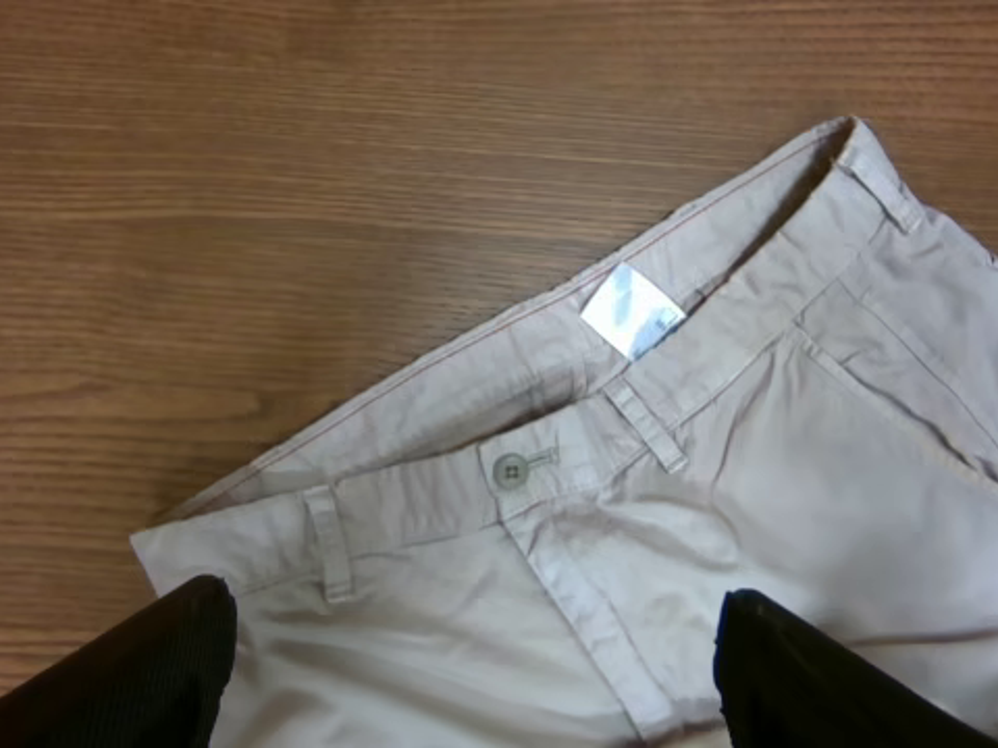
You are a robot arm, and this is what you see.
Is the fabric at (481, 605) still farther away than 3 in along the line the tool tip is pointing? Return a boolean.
True
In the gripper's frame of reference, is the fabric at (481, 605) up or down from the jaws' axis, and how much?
6.8 in down
